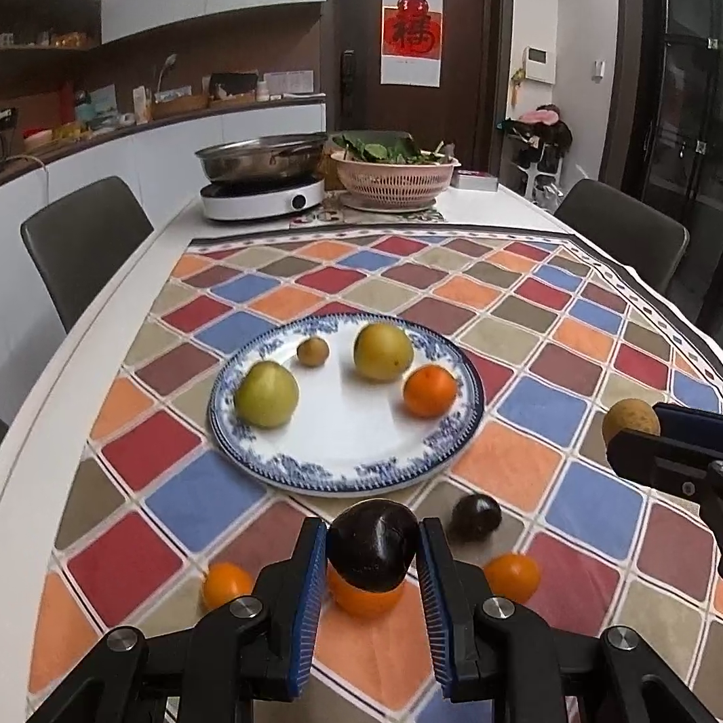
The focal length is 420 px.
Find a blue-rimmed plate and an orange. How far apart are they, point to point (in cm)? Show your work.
Blue-rimmed plate: at (350, 439), depth ≈ 30.3 cm
Orange: at (430, 390), depth ≈ 30.1 cm
Offset in the image plane ≈ 6.8 cm
Depth offset = 30.3 - 30.1 = 0.2 cm
Straight-line distance = √(offset in the image plane² + depth offset²) = √(6.8² + 0.2²) = 6.8 cm
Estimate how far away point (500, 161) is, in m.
1.914
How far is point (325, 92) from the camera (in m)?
1.569
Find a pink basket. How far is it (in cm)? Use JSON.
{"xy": [384, 185], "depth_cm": 65.3}
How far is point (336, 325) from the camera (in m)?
0.399
